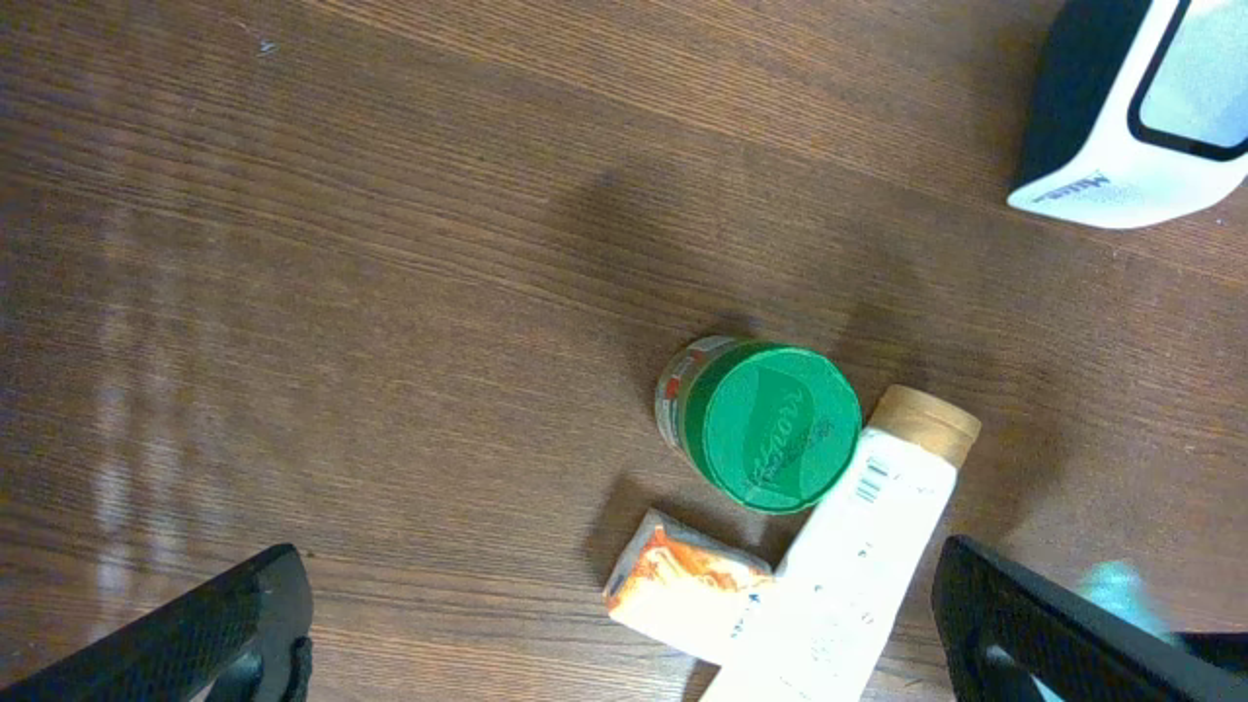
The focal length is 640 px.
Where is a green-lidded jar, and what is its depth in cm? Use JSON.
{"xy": [755, 400], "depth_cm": 24.1}
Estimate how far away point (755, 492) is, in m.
0.245
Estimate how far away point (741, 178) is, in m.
0.321
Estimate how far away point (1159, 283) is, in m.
0.371
